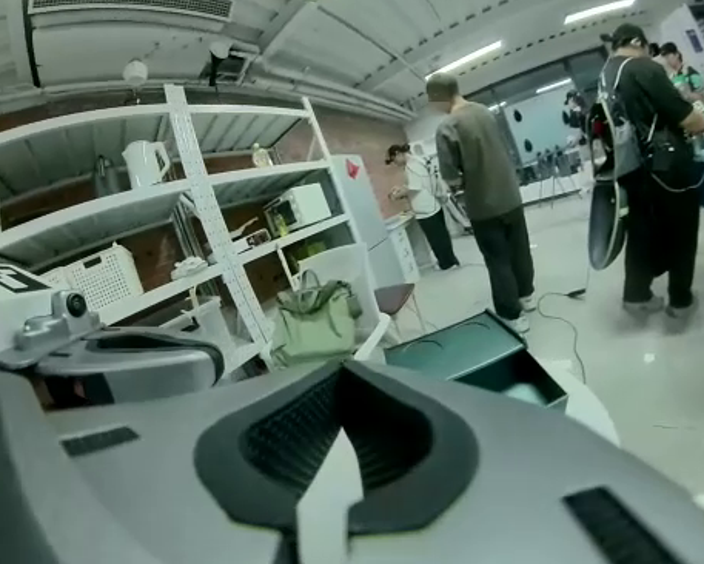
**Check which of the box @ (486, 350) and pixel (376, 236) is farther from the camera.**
pixel (376, 236)

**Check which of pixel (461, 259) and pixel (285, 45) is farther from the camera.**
pixel (461, 259)

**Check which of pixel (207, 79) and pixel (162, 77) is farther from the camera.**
pixel (207, 79)

